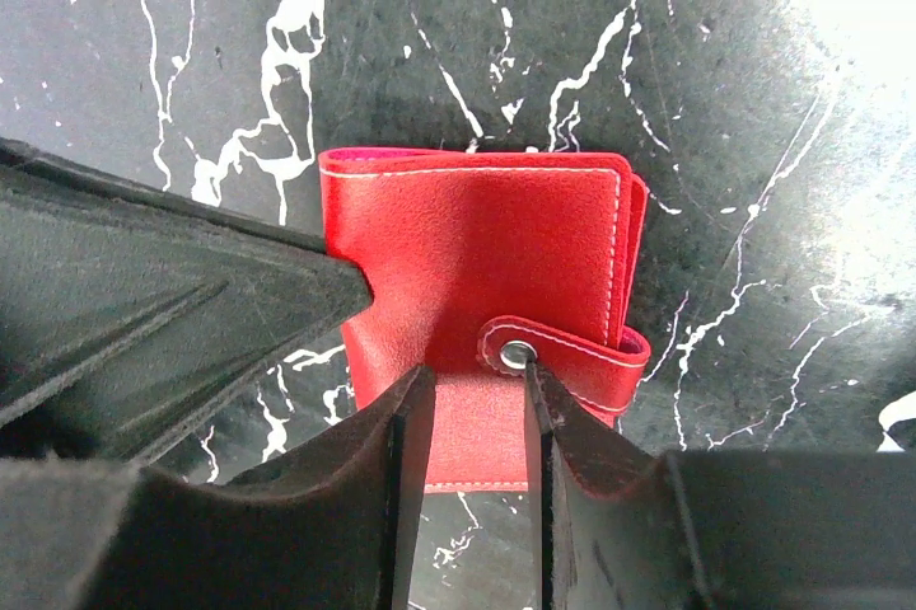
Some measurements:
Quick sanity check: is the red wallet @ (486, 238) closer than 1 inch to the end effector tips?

no

